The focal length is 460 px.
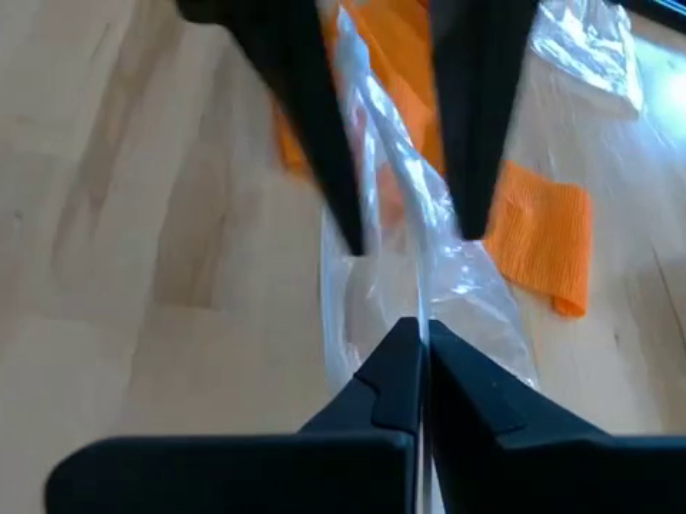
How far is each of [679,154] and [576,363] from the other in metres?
0.29

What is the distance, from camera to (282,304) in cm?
23.6

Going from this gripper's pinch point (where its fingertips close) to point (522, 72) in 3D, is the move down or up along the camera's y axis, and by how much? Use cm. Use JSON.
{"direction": "up", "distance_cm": 5.6}

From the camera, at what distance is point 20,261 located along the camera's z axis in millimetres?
209

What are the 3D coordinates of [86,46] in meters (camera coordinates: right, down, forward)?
(-0.142, -0.118, 0.268)

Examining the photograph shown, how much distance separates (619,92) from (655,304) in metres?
0.24

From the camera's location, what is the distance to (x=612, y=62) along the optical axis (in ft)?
1.50

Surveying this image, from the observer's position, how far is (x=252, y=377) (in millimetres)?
216

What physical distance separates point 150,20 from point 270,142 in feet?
0.35

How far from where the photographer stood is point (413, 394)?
0.226ft

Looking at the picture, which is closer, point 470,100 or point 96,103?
point 470,100

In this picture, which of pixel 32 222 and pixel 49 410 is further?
pixel 32 222

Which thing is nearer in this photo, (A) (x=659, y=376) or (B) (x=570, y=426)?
(B) (x=570, y=426)

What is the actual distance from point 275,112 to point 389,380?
0.808 ft

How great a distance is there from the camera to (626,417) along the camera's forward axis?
0.886ft

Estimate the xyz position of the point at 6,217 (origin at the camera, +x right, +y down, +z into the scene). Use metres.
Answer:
(-0.148, -0.017, 0.215)

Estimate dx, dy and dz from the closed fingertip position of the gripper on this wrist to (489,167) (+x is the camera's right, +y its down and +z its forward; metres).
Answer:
(0.011, -0.037, -0.015)

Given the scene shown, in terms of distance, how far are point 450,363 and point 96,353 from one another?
6.85 inches

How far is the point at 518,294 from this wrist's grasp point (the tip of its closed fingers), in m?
0.20

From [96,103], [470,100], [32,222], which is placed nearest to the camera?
[470,100]

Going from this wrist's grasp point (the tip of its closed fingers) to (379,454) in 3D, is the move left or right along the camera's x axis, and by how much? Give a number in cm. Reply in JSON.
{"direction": "left", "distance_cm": 1.6}

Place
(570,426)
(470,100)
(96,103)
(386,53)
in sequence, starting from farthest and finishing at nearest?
(386,53), (96,103), (470,100), (570,426)

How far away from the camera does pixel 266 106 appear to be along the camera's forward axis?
28.9 cm

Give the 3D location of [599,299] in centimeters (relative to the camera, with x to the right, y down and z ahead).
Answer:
(17.8, 2.9, 30.7)

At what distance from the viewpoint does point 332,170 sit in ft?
0.29

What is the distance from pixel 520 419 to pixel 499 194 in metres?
0.28

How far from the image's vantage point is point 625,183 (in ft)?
1.24
